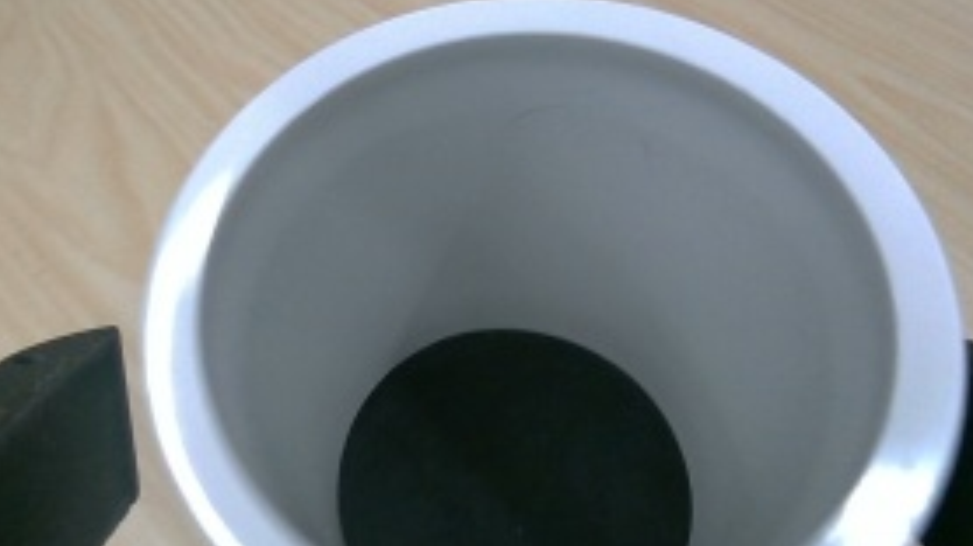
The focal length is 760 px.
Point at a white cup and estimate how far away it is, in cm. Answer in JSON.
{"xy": [544, 166], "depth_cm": 12.1}
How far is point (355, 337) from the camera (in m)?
0.138
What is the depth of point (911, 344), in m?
0.078
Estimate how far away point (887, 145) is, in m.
0.208
